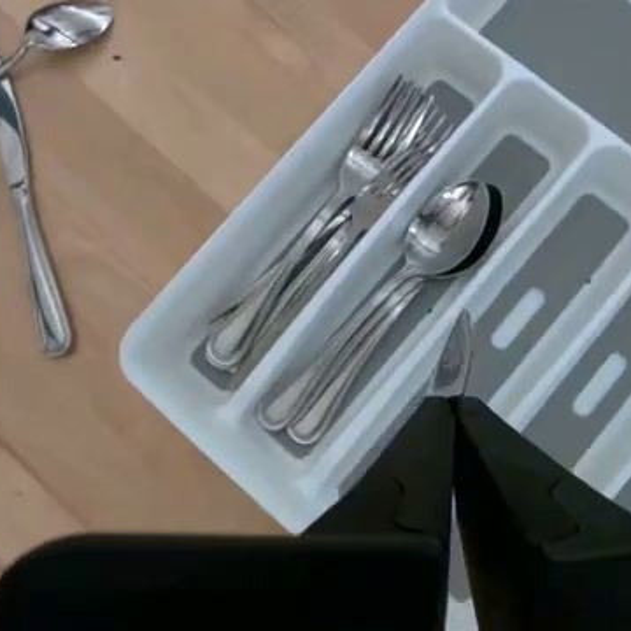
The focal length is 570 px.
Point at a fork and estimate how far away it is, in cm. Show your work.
Position in the image: (388, 134)
Edges: (211, 364), (422, 88)
Apparent size = sqrt((422 - 211)^2 + (364 - 88)^2) = 347 px
Physical size: about 19.7 cm
Distance from the camera = focal length * physical size / apparent size = 570 * 19.7 / 347 = 32.4 cm
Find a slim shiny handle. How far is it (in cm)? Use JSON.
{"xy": [53, 325], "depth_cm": 33.8}
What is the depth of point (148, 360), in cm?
29.6
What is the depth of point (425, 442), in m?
0.082
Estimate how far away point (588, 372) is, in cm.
32.2
